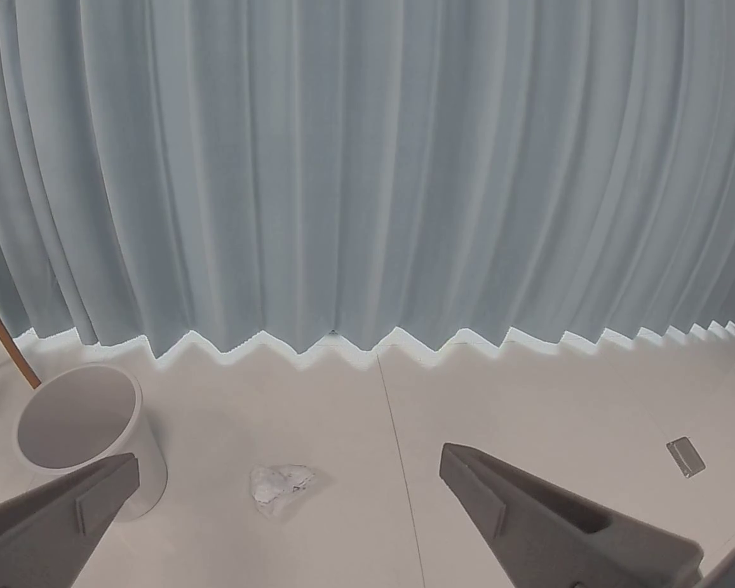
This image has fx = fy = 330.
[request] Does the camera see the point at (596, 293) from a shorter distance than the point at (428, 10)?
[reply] nope
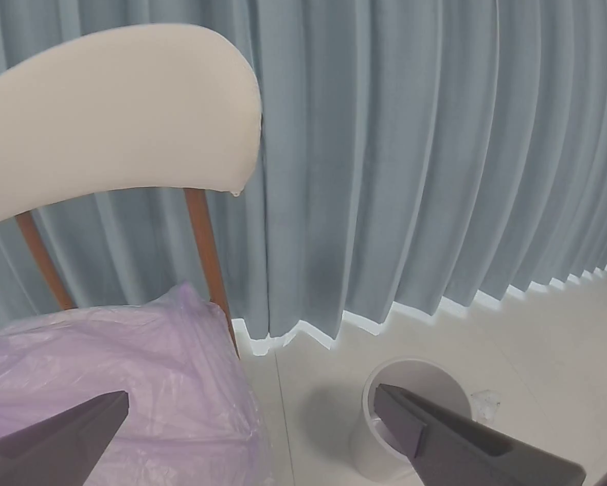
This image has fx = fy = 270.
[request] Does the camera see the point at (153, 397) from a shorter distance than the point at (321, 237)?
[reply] yep
